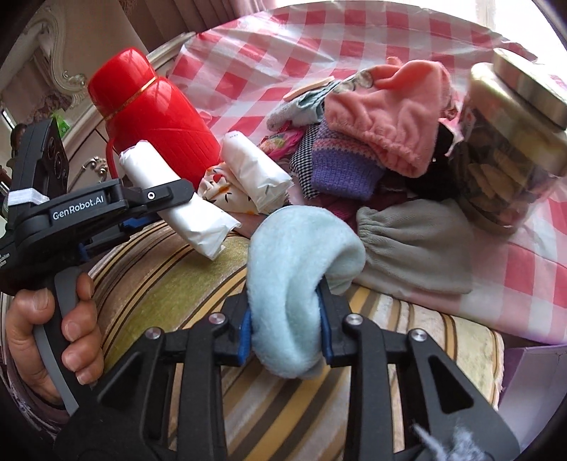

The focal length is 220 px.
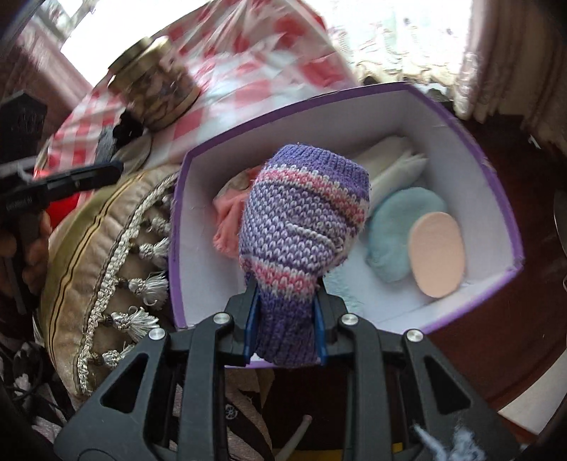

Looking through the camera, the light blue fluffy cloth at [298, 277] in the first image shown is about 9.7 cm away.
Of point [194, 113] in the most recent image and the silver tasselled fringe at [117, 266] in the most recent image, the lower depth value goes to the silver tasselled fringe at [117, 266] in the most recent image.
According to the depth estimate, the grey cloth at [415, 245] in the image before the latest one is 16.6 cm from the camera.
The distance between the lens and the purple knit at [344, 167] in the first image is 18.8 cm.
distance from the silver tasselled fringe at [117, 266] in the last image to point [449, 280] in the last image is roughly 36.2 cm
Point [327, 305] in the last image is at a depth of 8.9 cm.
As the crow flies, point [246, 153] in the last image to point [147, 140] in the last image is 21.9 cm.
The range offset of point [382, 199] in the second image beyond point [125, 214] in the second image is 7.0 cm.
